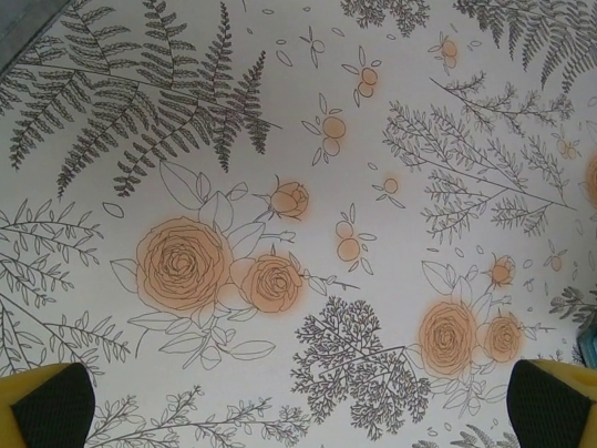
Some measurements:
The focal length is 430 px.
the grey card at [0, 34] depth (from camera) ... 6.3 in
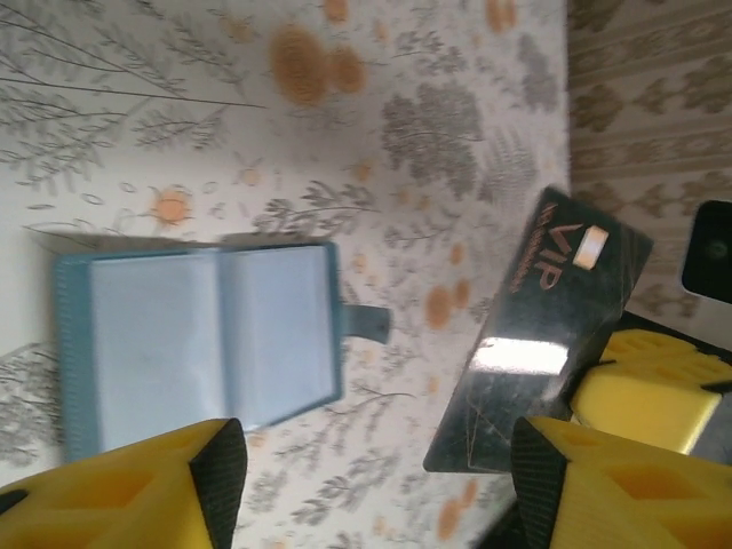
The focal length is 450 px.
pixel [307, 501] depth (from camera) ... 11.1 in
